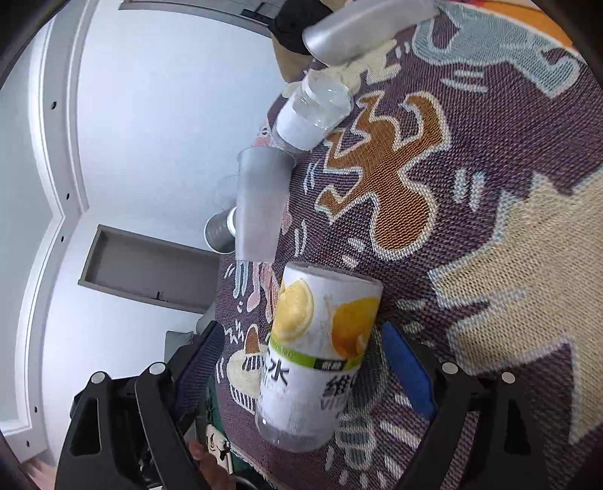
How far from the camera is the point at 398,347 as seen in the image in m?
0.092

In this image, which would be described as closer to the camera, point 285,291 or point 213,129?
point 285,291

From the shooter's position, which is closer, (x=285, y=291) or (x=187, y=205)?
(x=285, y=291)

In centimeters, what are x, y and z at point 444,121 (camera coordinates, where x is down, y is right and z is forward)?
(-9.7, 10.1, 11.9)

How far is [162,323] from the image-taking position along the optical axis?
84.71 inches

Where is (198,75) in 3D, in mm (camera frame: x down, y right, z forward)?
(-1286, -726, 1130)

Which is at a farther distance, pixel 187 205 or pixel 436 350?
pixel 187 205

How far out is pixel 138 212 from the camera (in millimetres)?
2140

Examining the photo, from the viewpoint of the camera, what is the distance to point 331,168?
0.241m

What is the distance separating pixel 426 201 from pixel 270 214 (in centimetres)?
20.5

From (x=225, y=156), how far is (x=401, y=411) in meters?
2.083

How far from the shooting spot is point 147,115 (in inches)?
50.36

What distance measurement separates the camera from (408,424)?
0.331 ft

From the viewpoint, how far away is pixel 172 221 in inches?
93.06

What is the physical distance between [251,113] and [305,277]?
1805 mm

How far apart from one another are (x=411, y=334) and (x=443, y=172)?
102 mm

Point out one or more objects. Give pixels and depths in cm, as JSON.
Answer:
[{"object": "cup", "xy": [320, 358], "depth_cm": 11.5}]

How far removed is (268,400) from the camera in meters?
0.125
